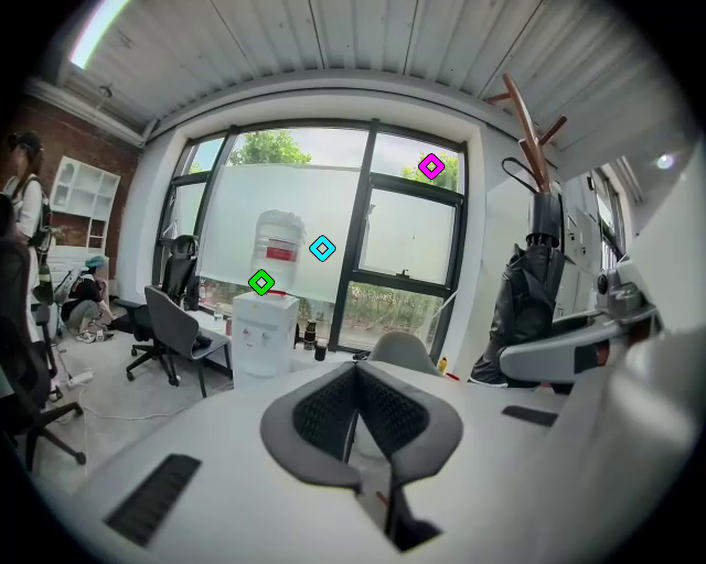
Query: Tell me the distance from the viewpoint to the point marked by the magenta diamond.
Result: It's about 1.29m away.
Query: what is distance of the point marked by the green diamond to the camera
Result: It's about 0.81m away.
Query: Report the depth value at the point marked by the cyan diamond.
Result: Somewhere near 1.34m.
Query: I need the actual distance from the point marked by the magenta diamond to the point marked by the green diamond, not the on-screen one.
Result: Around 1.69m.
